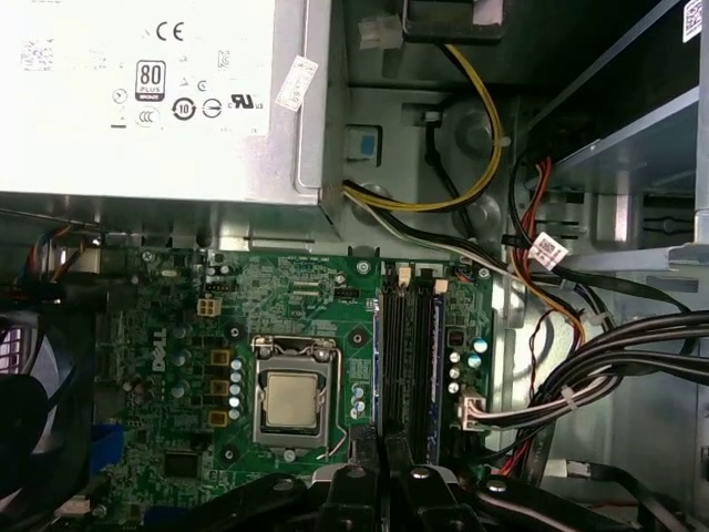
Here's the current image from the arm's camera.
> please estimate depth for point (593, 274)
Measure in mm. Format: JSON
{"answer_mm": 190}
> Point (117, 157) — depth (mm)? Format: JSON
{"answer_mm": 127}
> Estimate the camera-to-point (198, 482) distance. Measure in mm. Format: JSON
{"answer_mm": 266}
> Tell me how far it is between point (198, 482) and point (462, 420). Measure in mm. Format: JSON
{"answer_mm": 163}
